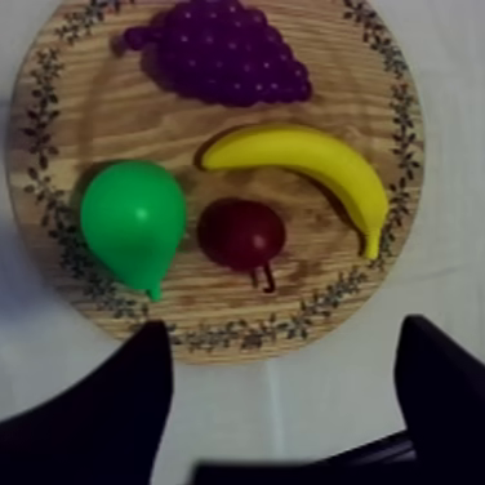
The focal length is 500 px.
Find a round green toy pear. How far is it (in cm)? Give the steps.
Location: (132, 209)
Edges: (113, 271), (151, 163)
Size in pixels = sqrt((151 - 113)**2 + (271 - 163)**2) = 114 px
Actual size ~ 7.4 cm
Depth = focal length * actual size / size in pixels = 500 * 7.4 / 114 = 32.5 cm
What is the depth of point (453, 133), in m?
0.448
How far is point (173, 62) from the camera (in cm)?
31.0
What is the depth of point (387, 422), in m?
0.449
